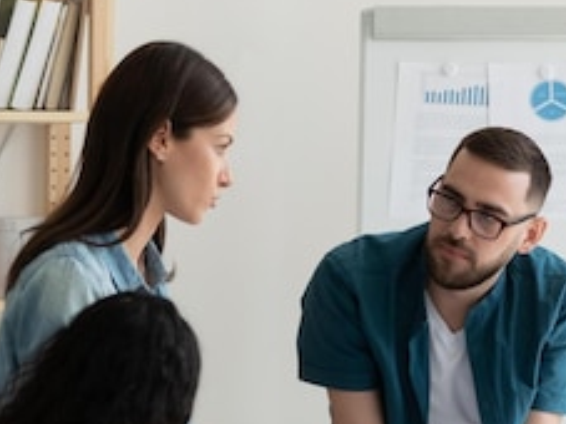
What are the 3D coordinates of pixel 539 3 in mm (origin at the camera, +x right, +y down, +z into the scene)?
(585, -474, 5036)

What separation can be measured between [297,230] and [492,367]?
170cm

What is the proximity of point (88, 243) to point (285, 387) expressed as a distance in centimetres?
228

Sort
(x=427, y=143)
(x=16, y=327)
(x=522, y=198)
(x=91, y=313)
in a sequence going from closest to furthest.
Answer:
(x=91, y=313) → (x=16, y=327) → (x=522, y=198) → (x=427, y=143)

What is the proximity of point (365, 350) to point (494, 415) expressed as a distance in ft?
0.72

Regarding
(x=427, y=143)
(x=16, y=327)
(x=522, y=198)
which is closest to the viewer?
(x=16, y=327)

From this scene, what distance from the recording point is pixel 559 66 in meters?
4.42

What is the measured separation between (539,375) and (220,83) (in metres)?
0.83

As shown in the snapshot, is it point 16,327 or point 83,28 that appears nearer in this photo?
point 16,327

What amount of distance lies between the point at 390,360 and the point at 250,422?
1.67m

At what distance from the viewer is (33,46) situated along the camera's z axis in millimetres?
4533

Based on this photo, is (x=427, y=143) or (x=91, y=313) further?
(x=427, y=143)

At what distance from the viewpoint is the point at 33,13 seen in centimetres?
455

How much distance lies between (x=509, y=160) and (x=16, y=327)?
88 cm

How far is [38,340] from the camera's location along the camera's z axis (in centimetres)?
258

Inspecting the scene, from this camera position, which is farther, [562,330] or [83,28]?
[83,28]

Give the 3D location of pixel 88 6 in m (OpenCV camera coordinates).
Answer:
(-0.40, -0.42, 4.49)

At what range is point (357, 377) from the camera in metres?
3.31

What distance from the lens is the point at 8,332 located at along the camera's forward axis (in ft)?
8.60

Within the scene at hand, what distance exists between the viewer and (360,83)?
15.2 feet

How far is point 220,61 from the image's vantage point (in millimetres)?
4887

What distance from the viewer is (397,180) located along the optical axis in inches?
172

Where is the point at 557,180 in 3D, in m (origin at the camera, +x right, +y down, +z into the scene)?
(0.55, -0.06, 4.42)
